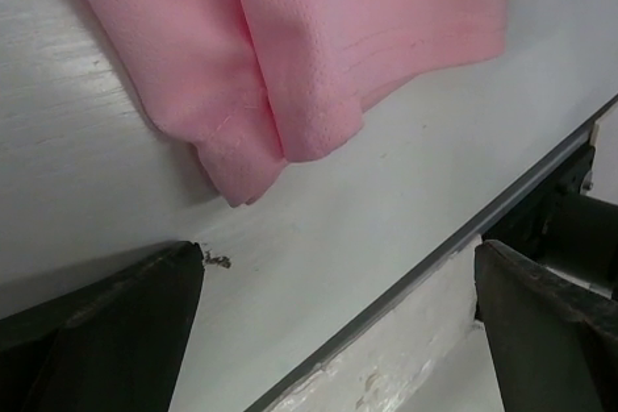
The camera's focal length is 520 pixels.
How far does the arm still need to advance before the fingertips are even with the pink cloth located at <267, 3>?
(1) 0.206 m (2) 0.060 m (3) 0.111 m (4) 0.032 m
(4) 0.032 m
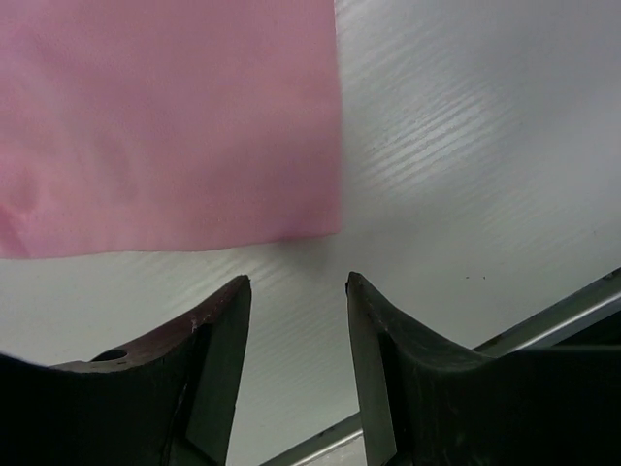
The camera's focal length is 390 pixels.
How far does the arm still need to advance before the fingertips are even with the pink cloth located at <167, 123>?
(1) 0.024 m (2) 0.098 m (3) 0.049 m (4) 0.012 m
(3) 0.049 m
